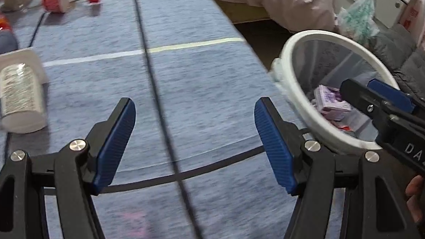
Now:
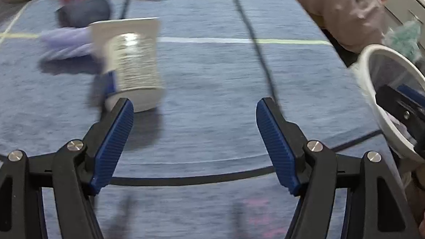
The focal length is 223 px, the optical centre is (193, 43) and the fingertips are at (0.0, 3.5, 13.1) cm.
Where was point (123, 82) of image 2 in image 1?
[5, 108]
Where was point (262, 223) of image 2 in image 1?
[140, 236]
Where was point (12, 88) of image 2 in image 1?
out of view
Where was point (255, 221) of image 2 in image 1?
[132, 233]
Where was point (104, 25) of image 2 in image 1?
out of view
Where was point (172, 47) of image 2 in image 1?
[65, 69]
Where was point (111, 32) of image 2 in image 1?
[0, 65]
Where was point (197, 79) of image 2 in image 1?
[83, 97]
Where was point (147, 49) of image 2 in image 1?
[25, 76]
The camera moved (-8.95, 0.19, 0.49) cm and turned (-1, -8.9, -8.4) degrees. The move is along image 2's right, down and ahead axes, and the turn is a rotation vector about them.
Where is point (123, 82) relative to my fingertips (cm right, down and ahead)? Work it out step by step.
In image 1: (5, 108)
Lens distortion: too large to triangulate
Depth ≈ 14.6 cm
Right of the camera ≈ -4.8 cm
Down from the camera ≈ 2.7 cm
From the fingertips = (right, down, depth) − fingertips = (-4.8, 2.7, 14.6) − (0.0, 3.5, 13.1) = (-4.8, -0.8, 1.5) cm
Between the fingers? no
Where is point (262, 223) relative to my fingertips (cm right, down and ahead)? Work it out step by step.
In image 1: (140, 236)
Lens distortion: too large to triangulate
Depth ≈ 11.4 cm
Right of the camera ≈ 4.9 cm
Down from the camera ≈ 12.9 cm
From the fingertips = (right, down, depth) − fingertips = (4.9, 12.9, 11.4) − (0.0, 3.5, 13.1) = (4.9, 9.4, -1.7) cm
Between the fingers? no
